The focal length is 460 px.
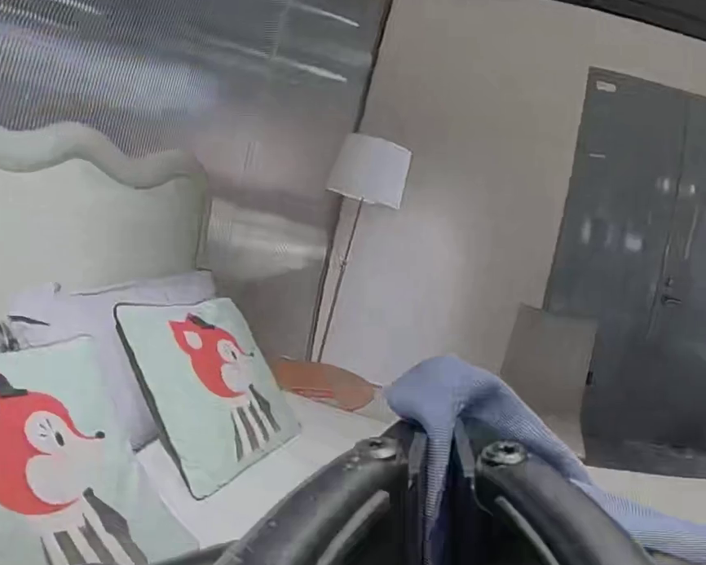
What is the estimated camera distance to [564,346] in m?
1.851

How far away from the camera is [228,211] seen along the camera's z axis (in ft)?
5.640

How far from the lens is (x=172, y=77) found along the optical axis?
4.018 ft

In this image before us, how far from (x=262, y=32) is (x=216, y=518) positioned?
1596 millimetres

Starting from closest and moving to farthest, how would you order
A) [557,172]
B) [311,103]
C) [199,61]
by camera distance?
[199,61] → [311,103] → [557,172]

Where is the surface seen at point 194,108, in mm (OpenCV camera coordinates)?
(-525, -533, 1372)

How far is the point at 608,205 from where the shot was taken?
8.098ft

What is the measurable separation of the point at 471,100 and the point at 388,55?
64.2 centimetres

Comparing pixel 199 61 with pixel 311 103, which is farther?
pixel 311 103

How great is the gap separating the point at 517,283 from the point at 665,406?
4.330 ft

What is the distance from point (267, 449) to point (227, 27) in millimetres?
1295

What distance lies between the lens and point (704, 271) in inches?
91.15

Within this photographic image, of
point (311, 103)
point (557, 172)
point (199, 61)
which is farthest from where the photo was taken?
point (557, 172)

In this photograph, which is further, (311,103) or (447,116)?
(447,116)

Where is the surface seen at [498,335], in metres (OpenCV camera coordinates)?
(0.879, 0.337, 2.733)

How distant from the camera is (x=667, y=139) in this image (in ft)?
7.567

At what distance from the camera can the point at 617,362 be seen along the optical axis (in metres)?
2.542

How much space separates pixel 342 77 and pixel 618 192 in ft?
5.868

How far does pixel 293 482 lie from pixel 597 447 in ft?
7.513

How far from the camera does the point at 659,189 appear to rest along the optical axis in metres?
2.359

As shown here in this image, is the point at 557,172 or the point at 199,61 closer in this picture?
the point at 199,61

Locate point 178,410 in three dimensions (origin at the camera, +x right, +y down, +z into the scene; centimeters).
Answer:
(-35.8, 26.0, 89.1)

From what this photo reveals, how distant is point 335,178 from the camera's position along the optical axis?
215.8 centimetres
